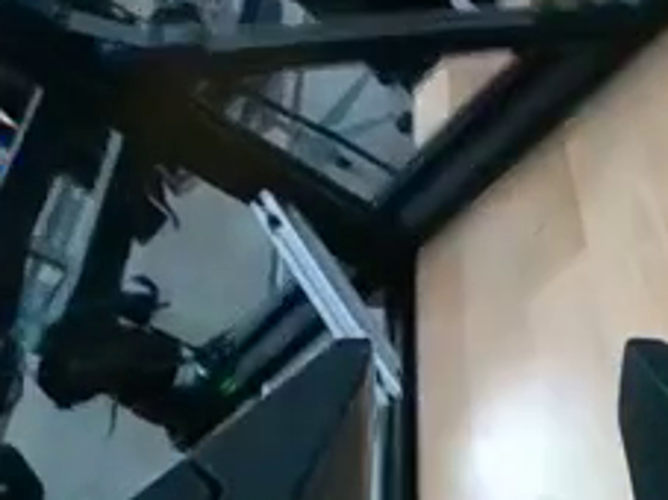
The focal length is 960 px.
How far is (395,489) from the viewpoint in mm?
523

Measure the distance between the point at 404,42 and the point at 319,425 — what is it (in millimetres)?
467

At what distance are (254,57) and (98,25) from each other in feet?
0.297

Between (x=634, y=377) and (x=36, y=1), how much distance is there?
0.509 meters

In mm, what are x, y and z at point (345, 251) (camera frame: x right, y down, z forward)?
(9, 0, 637)

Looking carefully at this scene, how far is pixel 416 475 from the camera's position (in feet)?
1.701

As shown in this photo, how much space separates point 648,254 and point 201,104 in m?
0.281

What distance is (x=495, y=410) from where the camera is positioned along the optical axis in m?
0.485

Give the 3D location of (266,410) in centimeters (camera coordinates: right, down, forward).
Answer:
(-0.6, 1.4, 8.5)

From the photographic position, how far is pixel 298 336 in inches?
27.78

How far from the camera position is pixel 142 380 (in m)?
0.760

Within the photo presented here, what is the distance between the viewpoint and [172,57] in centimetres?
54.6

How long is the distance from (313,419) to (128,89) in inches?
20.05

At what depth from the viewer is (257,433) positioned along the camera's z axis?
0.080 m

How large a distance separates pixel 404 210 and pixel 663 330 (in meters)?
0.258

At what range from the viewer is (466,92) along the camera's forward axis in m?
0.670

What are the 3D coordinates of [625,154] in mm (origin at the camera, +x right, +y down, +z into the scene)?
(154, -51, 492)

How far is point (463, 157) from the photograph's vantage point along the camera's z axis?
61.1 cm
